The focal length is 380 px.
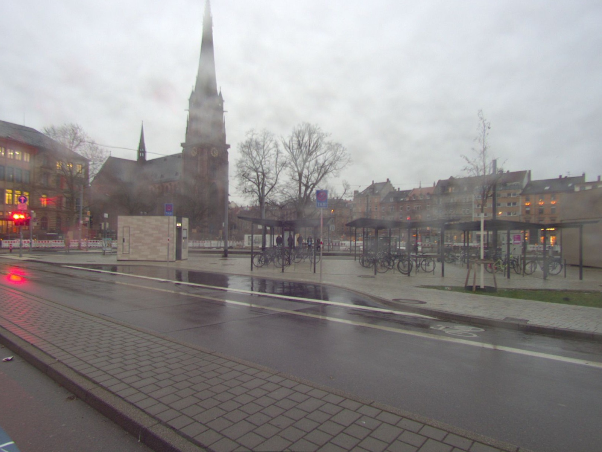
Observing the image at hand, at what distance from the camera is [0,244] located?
56442 millimetres

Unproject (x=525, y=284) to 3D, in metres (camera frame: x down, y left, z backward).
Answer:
(2.22, -8.74, -15.38)

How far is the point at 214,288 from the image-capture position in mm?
11545

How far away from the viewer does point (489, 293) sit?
12.1m

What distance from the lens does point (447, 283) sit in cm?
1564

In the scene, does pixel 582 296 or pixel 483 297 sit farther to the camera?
pixel 582 296

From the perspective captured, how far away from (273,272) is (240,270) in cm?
180

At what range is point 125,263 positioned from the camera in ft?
74.0

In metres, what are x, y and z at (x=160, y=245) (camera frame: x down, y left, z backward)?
(1.16, 8.70, -22.70)

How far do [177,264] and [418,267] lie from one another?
13.5 metres

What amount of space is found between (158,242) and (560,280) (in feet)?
68.1

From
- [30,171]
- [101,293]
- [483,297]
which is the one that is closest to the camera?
[101,293]

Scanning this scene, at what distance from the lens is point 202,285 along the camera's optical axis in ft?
40.6

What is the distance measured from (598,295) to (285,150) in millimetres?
57516

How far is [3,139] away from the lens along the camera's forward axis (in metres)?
67.3

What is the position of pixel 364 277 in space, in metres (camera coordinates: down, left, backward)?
(2.17, -2.74, -16.54)

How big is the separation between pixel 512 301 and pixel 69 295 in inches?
438

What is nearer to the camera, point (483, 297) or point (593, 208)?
point (483, 297)

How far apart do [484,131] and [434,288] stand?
544 cm

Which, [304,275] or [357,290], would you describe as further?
[304,275]

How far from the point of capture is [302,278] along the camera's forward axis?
14766mm

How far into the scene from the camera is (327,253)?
1556 inches

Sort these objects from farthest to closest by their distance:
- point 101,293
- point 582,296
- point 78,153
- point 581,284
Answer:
1. point 78,153
2. point 581,284
3. point 582,296
4. point 101,293
